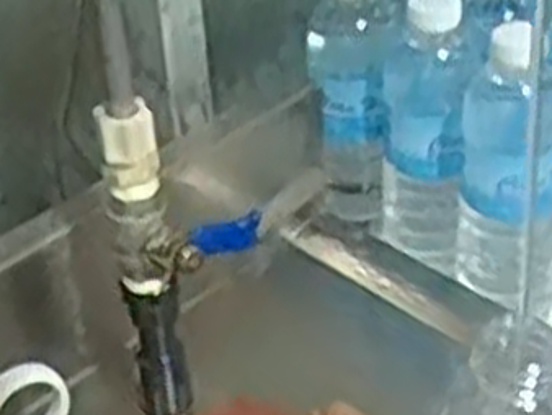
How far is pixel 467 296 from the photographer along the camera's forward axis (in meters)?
0.770

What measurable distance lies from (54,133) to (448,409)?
1.213 feet

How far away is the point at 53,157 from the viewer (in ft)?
2.608

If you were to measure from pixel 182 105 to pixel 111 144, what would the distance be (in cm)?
18.3

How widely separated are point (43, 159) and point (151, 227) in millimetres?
193

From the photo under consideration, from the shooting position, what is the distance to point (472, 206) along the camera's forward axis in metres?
0.758

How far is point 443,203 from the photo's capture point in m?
0.771

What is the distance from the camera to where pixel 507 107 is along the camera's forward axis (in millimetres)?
729

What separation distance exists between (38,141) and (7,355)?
0.130 m

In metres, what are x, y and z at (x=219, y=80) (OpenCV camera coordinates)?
(-0.034, -0.077, 0.799)

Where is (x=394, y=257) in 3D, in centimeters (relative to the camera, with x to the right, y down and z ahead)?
(7.4, 3.1, 80.7)

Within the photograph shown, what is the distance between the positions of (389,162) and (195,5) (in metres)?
0.152

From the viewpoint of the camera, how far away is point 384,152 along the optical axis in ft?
2.653

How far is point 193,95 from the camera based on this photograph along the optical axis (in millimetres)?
777

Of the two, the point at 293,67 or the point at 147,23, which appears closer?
the point at 147,23

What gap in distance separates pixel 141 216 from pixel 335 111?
0.725 feet

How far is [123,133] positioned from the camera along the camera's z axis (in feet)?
1.951

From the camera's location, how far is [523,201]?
743 mm

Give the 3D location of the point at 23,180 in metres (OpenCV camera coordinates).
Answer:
(-0.150, -0.016, 0.777)
